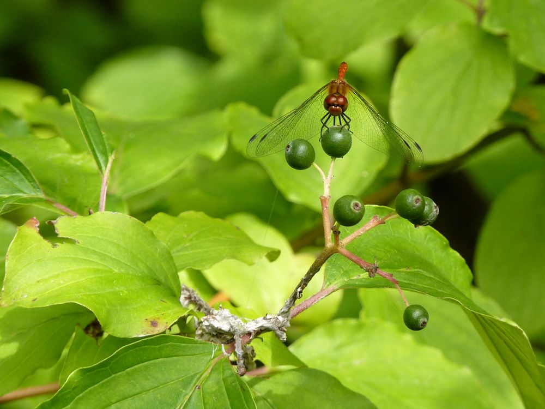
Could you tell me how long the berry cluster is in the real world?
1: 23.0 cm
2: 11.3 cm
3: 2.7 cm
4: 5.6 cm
4
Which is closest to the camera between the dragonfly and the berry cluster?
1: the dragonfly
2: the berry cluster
2
